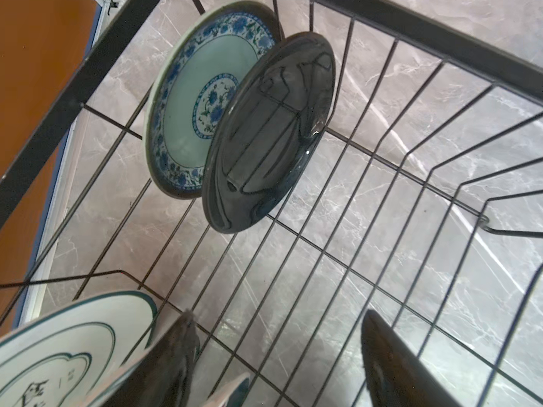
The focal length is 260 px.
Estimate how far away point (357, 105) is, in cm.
28.2
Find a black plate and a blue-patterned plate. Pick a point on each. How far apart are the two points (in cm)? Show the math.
Black plate: pixel (271, 125), depth ~ 18.7 cm
Blue-patterned plate: pixel (215, 54), depth ~ 18.3 cm
Gap in the image plane ~ 6.0 cm
Depth gap = 18.7 - 18.3 = 0.4 cm
Straight-line distance = sqrt(gap in the image plane**2 + depth gap**2) = sqrt(6.0**2 + 0.4**2) = 6.0 cm
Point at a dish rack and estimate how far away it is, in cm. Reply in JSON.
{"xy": [400, 21], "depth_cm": 13.0}
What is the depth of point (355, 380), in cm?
23.8
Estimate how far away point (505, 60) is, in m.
0.118
